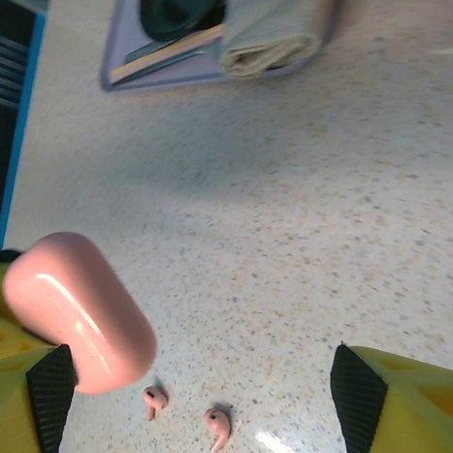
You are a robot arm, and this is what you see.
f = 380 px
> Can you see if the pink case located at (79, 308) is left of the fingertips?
yes
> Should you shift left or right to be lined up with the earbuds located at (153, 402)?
left
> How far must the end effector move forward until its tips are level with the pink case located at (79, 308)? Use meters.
0.028m
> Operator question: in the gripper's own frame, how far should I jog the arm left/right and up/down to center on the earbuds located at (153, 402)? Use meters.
left by 0.039m and down by 0.214m
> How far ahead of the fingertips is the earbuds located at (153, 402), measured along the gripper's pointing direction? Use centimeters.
16.0cm
